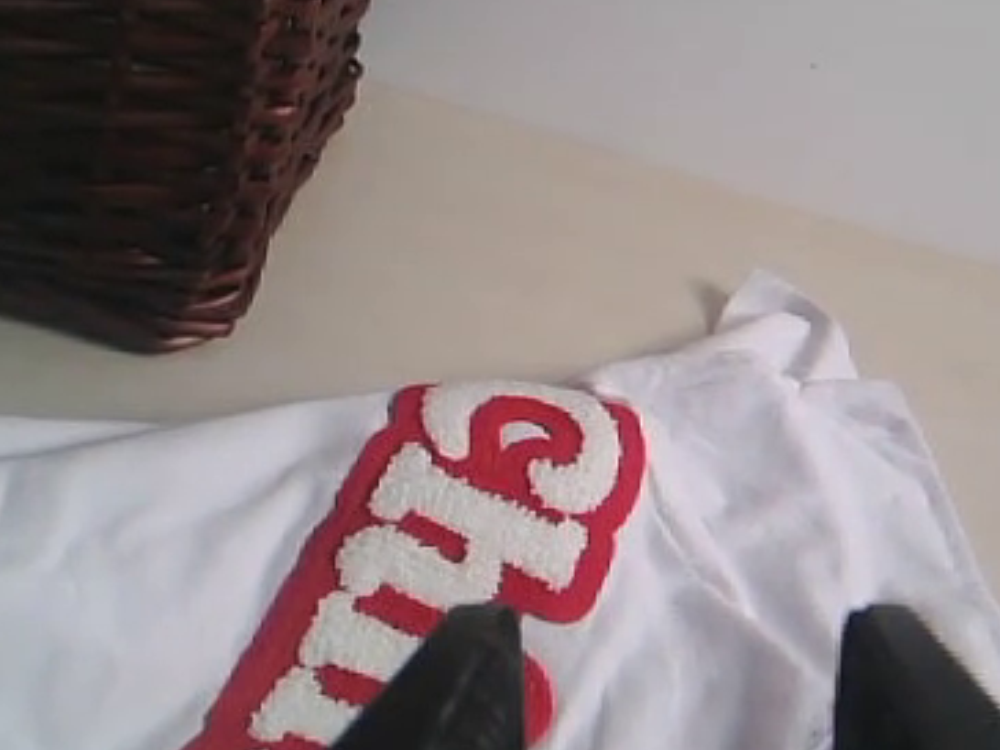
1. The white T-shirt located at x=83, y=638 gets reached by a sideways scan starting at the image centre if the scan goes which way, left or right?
left
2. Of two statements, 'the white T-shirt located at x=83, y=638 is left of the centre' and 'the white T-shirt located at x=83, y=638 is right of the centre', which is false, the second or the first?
the second
